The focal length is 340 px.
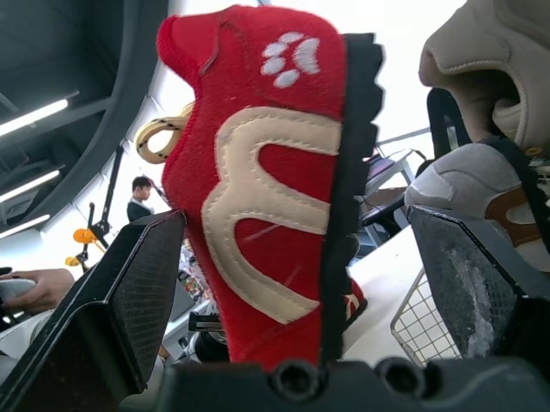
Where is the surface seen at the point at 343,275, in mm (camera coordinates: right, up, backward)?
(22, -22, -107)

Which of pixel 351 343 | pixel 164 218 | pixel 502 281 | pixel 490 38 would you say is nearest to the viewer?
pixel 502 281

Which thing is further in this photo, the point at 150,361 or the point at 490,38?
the point at 490,38

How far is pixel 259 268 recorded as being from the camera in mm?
108

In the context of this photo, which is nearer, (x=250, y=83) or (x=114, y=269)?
(x=114, y=269)

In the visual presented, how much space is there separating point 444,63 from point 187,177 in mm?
175

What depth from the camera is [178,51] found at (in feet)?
0.365

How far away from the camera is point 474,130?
0.781 feet

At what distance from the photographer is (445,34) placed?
0.654 ft

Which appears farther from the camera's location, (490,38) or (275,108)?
(490,38)

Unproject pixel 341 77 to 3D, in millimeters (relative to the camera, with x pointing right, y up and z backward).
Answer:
(20, 39, -103)

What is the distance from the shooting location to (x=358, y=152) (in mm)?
104

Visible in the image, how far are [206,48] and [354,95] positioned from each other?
0.164ft

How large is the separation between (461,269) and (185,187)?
0.082m

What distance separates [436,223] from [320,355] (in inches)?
2.19

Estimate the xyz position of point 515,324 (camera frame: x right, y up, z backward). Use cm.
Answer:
(4.4, -2.2, -6.1)

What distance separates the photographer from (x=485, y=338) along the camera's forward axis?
70 millimetres

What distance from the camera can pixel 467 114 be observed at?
0.785ft

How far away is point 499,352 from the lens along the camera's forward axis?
0.216 feet

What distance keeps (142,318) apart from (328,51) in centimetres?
9.0

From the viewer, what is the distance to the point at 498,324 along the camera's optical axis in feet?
0.214

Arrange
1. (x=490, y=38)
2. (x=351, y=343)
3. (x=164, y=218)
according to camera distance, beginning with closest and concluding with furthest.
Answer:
(x=164, y=218), (x=490, y=38), (x=351, y=343)

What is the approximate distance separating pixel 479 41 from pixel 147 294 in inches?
8.29
